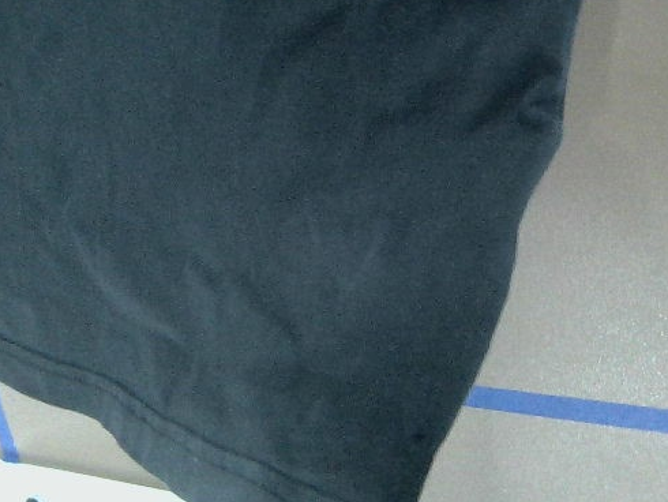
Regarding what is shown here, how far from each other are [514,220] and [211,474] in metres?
0.17

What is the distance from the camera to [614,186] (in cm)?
19.4

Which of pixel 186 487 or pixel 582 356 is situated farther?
pixel 186 487

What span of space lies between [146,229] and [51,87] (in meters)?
0.06

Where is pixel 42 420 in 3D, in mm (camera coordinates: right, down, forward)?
(-143, 84, 314)

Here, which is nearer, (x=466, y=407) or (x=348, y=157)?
(x=348, y=157)

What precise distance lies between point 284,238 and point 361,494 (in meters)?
0.10

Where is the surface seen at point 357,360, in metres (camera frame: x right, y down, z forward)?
(0.009, 0.042, 0.242)

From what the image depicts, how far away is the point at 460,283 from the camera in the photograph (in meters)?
0.22

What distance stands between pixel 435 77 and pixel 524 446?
0.468 feet

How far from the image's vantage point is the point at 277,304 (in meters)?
0.24

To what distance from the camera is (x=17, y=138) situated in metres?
0.25

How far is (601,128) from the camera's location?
189mm

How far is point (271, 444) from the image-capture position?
0.862 ft

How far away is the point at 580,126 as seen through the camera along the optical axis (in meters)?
0.19

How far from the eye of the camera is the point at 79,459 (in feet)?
1.04

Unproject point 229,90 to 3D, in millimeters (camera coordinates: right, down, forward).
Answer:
(-36, -55, 216)

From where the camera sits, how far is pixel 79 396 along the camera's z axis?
299 mm

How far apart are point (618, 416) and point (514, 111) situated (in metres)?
0.12

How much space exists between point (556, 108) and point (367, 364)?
0.12 meters

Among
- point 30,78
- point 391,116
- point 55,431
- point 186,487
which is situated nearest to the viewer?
point 391,116

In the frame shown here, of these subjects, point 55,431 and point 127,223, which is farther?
point 55,431

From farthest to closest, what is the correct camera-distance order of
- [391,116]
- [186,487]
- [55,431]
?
[55,431] > [186,487] > [391,116]
